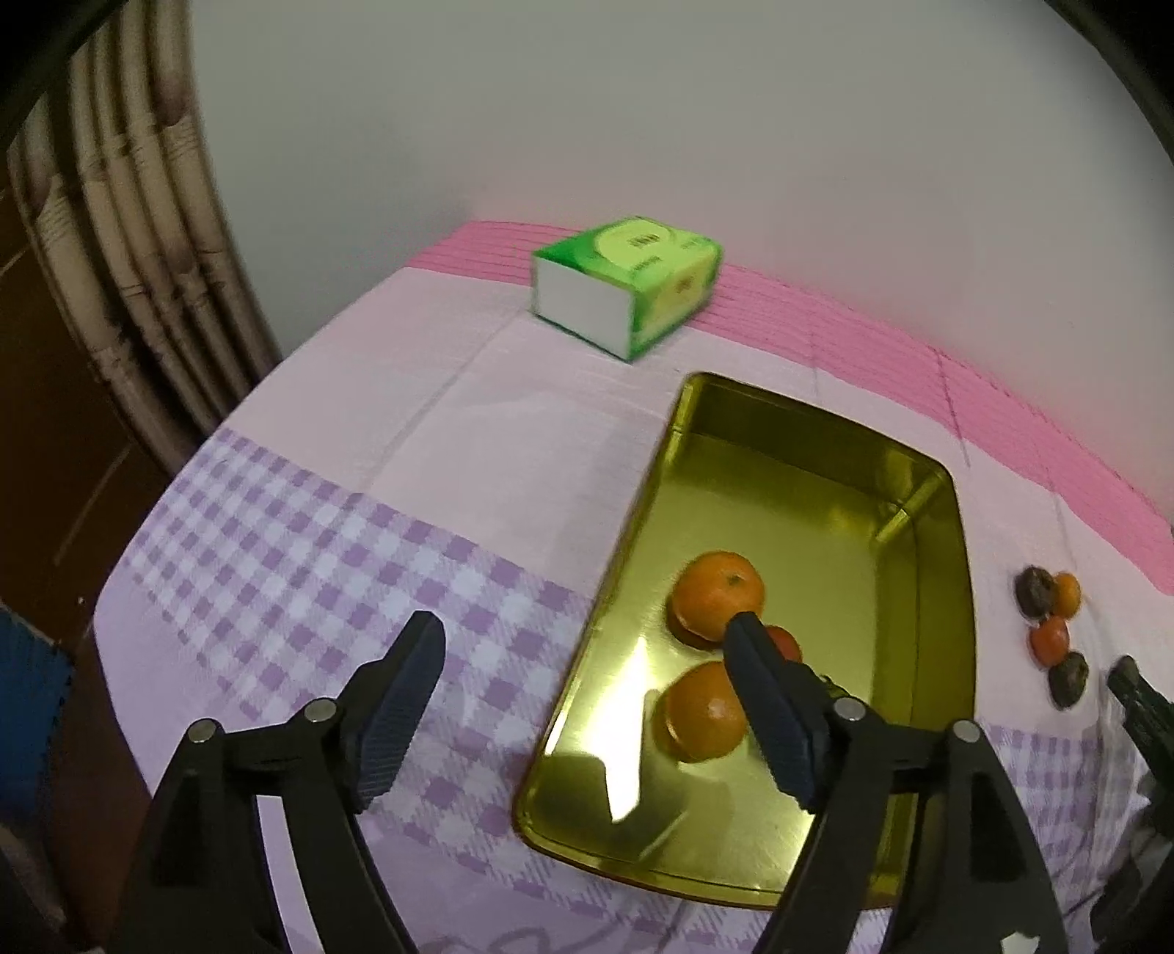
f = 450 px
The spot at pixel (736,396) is 3.9 cm above the tabletop.
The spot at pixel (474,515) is 0.0 cm above the tabletop.
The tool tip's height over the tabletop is 7.0 cm.
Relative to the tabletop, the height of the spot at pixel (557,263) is 5.5 cm.
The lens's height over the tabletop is 19.7 cm.
